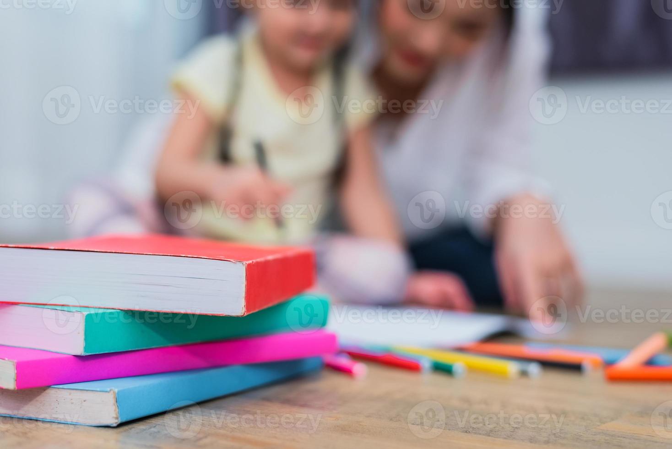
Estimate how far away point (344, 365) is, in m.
1.20
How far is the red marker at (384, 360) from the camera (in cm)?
123.1
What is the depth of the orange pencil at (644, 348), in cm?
126.2
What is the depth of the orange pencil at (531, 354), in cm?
125.4
